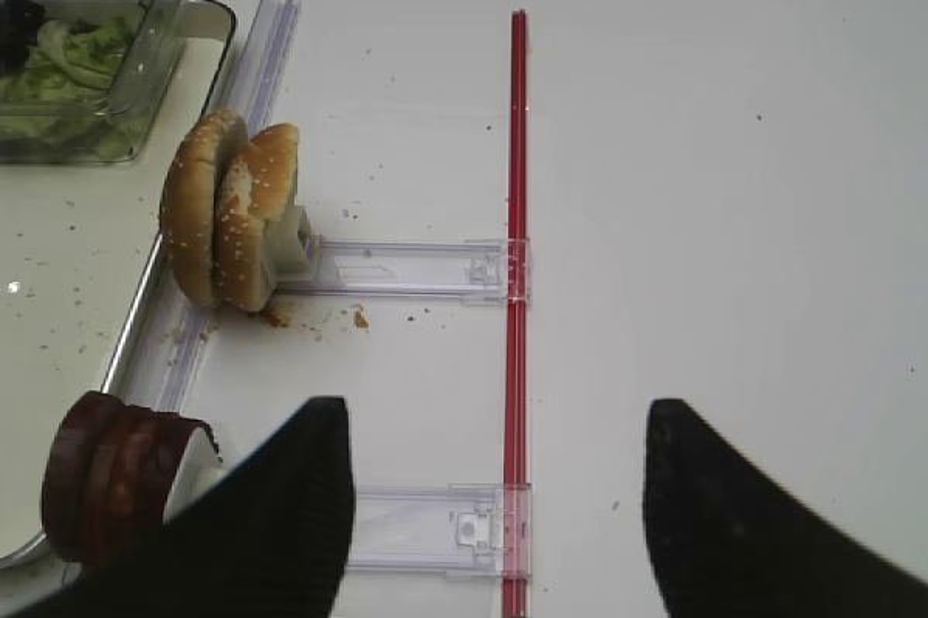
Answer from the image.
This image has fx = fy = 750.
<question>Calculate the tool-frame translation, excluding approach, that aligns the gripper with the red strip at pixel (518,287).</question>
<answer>To center the red strip at pixel (518,287) on the tool axis, the gripper moves 1.2 centimetres right and 9.4 centimetres down.</answer>
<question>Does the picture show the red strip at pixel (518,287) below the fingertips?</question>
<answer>No.</answer>
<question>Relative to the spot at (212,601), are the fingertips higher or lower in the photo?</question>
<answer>In the photo, the fingertips appear higher than the spot at (212,601).</answer>
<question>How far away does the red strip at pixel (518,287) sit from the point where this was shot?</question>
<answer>Depth: 40.2 centimetres.</answer>
